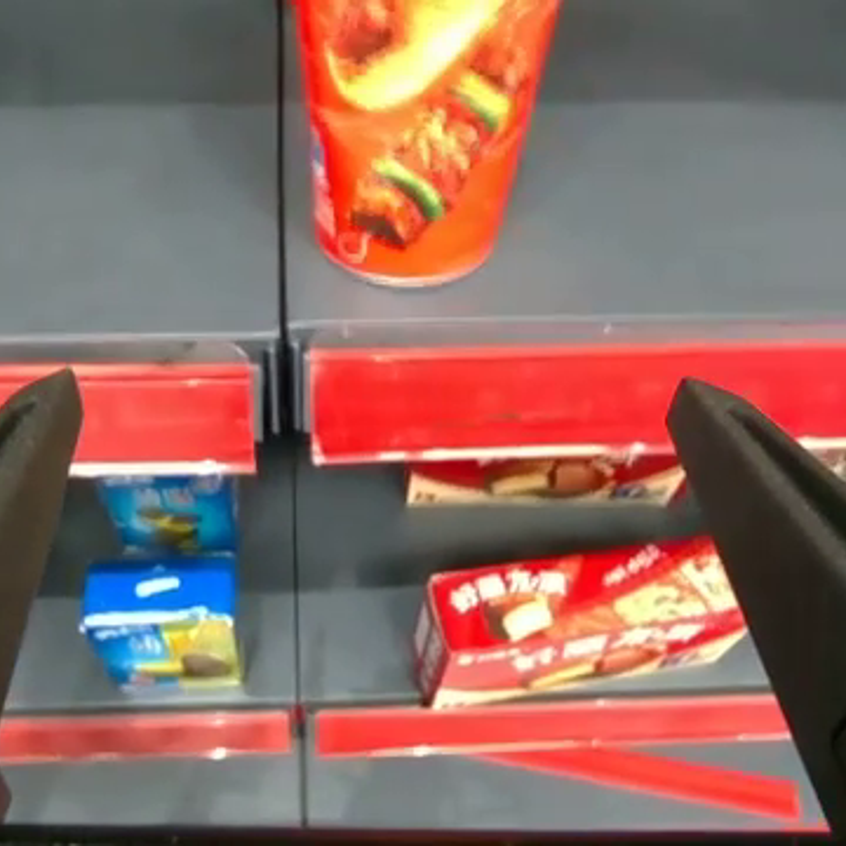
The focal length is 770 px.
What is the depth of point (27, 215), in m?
0.294
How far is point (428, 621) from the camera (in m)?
0.531
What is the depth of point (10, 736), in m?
0.566
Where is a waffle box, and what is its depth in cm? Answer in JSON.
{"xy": [534, 626], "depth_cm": 50.7}
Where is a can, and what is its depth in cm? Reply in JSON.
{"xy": [419, 66], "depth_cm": 21.1}
